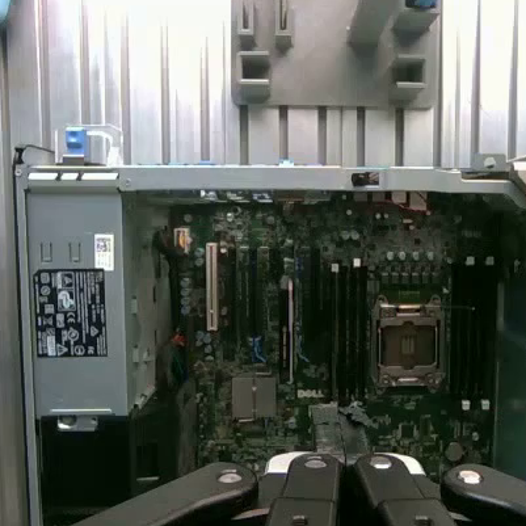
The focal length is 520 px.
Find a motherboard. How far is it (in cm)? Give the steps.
Position in the image: (336, 315)
Edge pixels: (173, 325), (495, 337)
Size in pixels = sqrt((495 - 173)**2 + (337 - 325)**2) = 322 px
Actual size ~ 18.9 cm
Distance from the camera = focal length * actual size / size in pixels = 520 * 18.9 / 322 = 30.5 cm
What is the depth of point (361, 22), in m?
0.289
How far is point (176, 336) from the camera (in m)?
0.292
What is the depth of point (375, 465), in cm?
11.3
